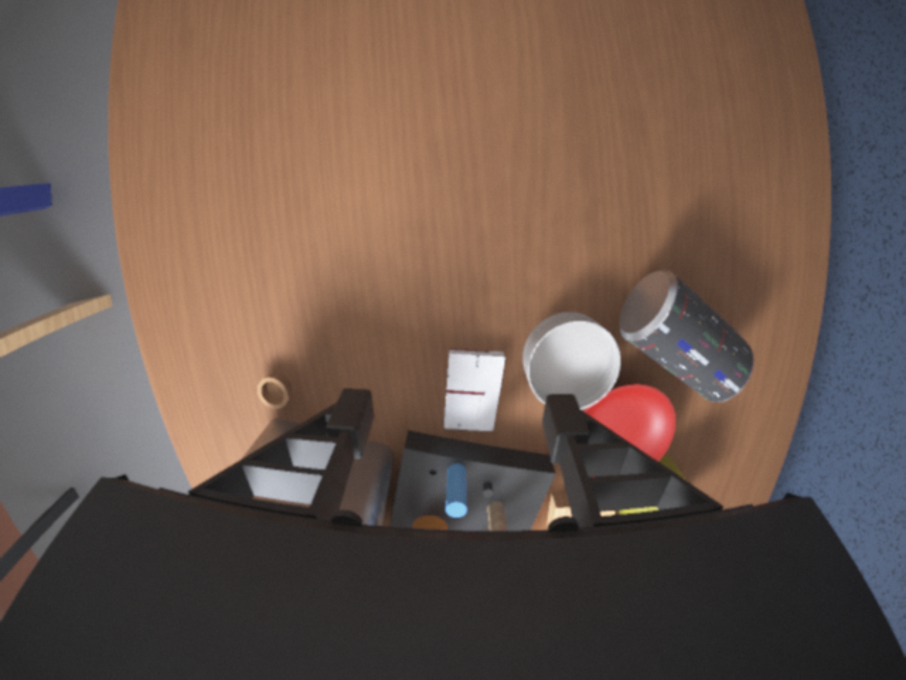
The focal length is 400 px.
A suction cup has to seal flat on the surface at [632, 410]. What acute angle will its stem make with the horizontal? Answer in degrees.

88°

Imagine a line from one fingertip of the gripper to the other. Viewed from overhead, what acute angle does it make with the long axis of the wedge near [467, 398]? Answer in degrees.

87°

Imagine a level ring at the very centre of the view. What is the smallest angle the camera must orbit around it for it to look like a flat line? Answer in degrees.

71°

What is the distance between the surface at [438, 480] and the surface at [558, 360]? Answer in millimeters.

153 millimetres

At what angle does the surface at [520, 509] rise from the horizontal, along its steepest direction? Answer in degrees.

0°

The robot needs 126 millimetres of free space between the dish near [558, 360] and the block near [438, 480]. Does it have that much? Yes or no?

No

